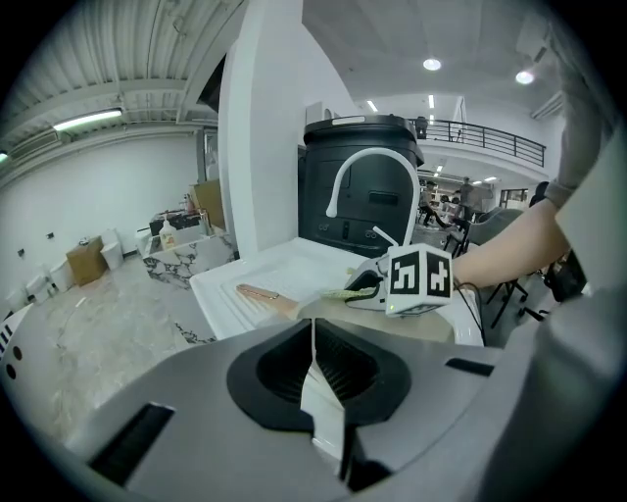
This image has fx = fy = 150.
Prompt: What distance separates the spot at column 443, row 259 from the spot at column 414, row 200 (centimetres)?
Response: About 20.1 cm, straight-line.

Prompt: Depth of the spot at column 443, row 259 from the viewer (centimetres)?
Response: About 14.9 cm from the camera.

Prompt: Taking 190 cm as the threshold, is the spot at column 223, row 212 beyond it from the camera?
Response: No.

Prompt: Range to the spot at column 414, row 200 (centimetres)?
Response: Close to 29.0 cm.

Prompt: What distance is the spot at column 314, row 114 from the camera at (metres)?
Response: Its depth is about 1.542 m.

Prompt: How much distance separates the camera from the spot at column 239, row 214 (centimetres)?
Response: Its depth is about 61.1 cm.

